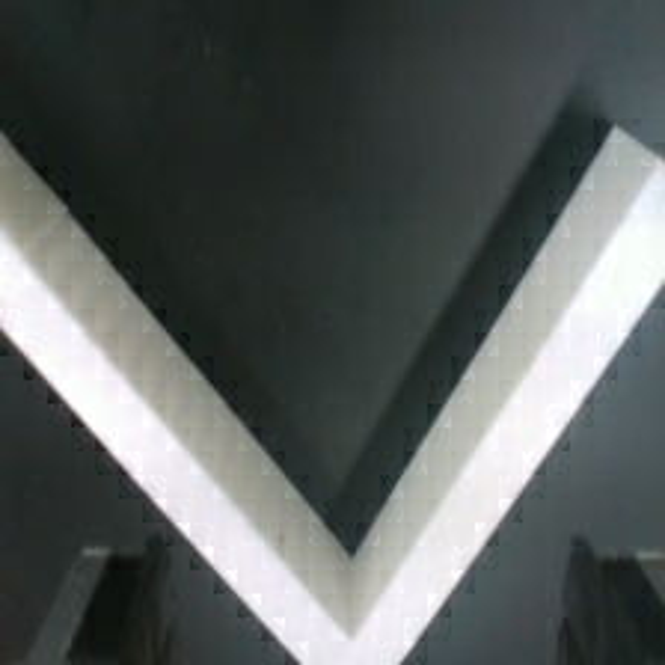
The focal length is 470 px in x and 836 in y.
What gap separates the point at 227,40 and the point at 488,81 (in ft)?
0.311

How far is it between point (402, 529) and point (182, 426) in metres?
0.092

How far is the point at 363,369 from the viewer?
0.199 meters

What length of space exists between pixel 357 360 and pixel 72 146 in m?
0.121

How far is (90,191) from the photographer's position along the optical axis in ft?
0.604

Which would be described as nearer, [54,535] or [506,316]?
[506,316]

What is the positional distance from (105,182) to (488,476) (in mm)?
161

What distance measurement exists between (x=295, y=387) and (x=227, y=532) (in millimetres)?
43

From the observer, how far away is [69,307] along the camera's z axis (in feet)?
0.557

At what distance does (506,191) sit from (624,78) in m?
0.045

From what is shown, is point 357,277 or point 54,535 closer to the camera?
point 357,277

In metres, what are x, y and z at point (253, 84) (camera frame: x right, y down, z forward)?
(-0.031, -0.050, 0.173)

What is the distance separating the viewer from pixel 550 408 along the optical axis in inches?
6.80

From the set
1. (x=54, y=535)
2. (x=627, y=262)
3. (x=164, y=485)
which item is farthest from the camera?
(x=54, y=535)

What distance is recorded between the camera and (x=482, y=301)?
190 mm

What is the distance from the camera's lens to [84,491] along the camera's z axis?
0.724 feet

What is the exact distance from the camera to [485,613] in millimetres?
231

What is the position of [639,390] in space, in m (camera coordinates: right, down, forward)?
(0.127, 0.015, 0.197)

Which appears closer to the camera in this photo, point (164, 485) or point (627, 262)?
point (627, 262)

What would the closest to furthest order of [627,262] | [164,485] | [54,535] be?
[627,262]
[164,485]
[54,535]

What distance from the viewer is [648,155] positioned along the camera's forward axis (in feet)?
0.505

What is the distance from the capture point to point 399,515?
20.3 cm

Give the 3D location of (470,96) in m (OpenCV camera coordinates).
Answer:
(0.049, -0.047, 0.172)
